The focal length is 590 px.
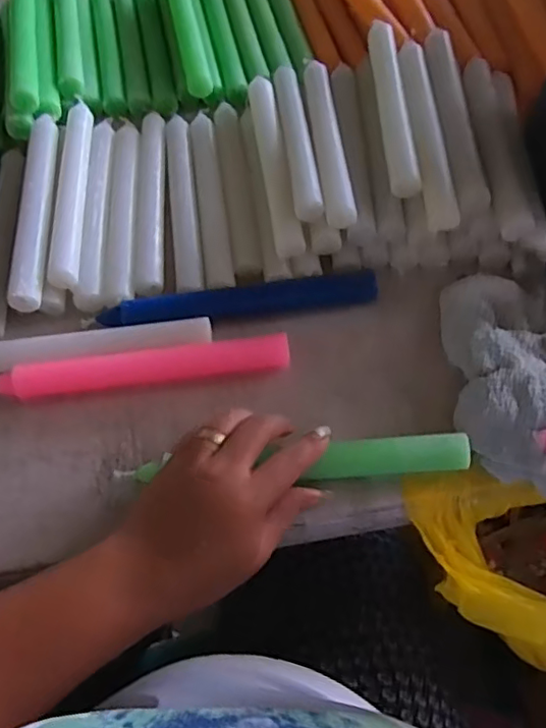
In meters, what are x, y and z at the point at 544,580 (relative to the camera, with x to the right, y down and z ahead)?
(0.226, 0.181, 0.491)

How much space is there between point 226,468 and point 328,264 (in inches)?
7.95

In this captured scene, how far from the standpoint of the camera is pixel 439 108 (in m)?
0.480

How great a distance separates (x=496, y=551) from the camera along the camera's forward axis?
486mm

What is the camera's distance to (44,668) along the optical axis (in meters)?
0.287

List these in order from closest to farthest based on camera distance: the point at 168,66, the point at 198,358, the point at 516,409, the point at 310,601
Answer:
the point at 516,409
the point at 198,358
the point at 310,601
the point at 168,66

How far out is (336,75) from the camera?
0.533 meters

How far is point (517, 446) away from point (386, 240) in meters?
0.182

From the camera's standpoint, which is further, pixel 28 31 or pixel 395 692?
pixel 28 31

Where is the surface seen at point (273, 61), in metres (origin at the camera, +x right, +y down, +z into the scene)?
(0.000, -0.290, 0.572)

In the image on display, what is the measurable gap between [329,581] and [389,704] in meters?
0.098

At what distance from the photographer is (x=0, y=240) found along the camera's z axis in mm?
467

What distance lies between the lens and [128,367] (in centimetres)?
41.5

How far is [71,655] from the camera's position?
0.954 feet

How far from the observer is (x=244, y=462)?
12.89 inches

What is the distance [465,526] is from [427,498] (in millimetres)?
41

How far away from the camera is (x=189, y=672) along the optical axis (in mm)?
343

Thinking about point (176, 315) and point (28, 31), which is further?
point (28, 31)

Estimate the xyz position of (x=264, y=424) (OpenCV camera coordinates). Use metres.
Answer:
(-0.005, 0.036, 0.345)

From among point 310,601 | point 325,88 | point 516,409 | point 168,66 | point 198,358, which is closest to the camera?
point 516,409

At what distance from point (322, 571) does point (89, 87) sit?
48.4cm

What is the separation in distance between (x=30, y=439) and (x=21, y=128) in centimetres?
28.5

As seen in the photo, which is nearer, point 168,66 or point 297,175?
point 297,175
